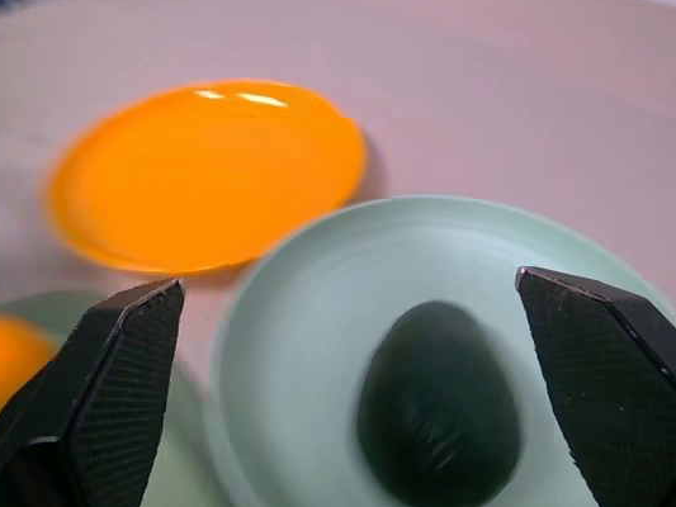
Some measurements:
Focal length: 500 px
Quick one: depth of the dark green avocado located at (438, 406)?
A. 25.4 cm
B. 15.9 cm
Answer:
B.
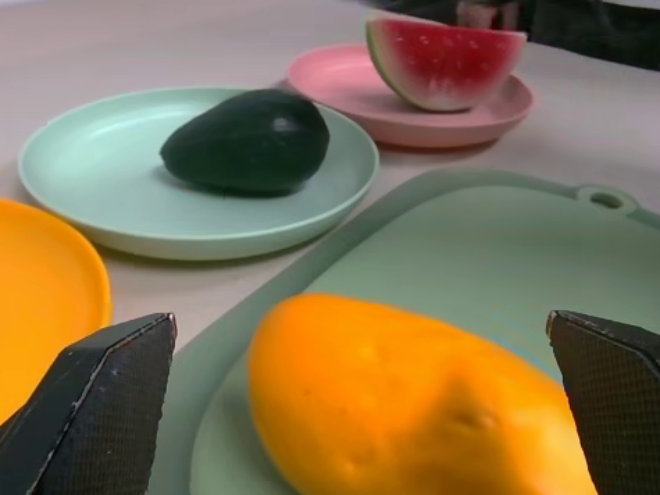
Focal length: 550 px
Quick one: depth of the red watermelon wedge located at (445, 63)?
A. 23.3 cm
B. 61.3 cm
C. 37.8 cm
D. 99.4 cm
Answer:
C.
